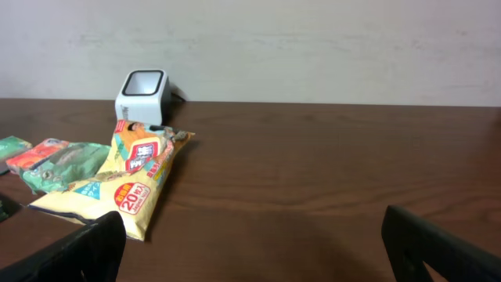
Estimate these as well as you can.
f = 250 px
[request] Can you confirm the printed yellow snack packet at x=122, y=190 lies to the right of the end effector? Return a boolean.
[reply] false
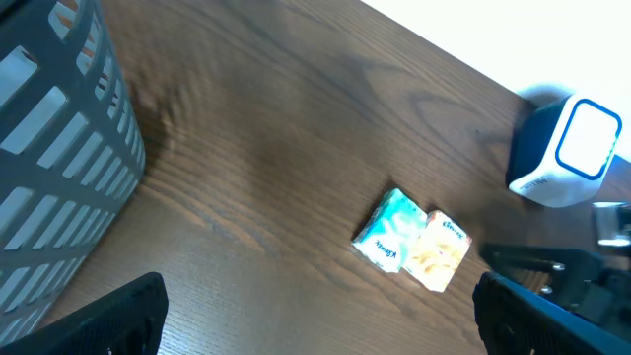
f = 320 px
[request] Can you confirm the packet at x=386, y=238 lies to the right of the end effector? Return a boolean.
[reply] true
